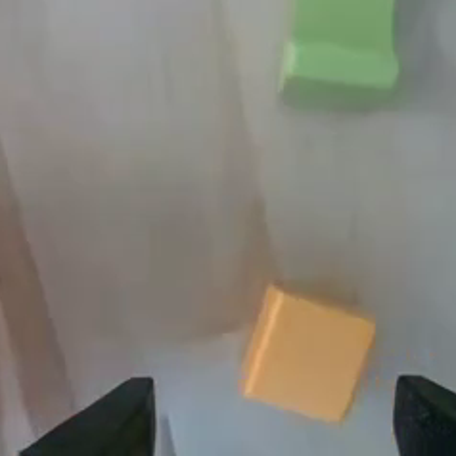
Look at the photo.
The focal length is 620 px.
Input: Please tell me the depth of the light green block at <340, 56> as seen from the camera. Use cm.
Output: around 17 cm
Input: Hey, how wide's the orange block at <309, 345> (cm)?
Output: around 3 cm
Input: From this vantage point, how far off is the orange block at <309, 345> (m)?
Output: around 0.18 m
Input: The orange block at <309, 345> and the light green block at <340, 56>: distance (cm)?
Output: around 8 cm
